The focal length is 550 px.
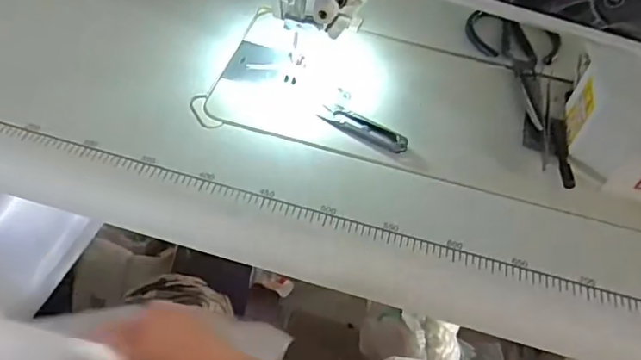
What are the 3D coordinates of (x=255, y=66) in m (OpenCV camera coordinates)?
(-0.063, -0.110, 0.536)

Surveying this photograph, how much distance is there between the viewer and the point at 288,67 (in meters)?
0.536

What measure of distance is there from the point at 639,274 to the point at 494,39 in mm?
277

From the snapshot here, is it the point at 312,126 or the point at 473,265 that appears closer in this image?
the point at 473,265

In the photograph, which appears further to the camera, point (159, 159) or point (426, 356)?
point (426, 356)

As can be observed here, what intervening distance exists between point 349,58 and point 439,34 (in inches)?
4.62

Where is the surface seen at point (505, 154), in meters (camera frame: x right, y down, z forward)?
(0.168, -0.023, 0.500)

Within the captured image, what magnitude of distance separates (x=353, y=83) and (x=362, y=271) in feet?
0.671

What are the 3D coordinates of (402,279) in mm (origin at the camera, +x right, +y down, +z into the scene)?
(62, 75, 415)

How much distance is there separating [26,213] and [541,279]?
2.201 ft

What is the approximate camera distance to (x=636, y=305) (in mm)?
407

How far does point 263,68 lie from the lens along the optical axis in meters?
0.535

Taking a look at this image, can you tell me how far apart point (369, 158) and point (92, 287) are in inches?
27.90

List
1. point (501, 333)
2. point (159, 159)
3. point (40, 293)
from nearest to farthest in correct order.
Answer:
point (501, 333), point (159, 159), point (40, 293)

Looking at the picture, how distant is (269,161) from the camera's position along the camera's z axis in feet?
1.504

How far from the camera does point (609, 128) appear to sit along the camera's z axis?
457 millimetres

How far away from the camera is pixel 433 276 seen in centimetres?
41.5

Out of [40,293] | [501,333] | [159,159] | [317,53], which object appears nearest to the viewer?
[501,333]

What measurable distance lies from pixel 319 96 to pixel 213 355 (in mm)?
270

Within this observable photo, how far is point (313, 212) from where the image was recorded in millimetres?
434

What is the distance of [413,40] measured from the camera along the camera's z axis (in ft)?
1.966

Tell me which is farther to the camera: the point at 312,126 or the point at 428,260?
the point at 312,126

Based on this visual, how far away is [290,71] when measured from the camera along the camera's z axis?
535 mm
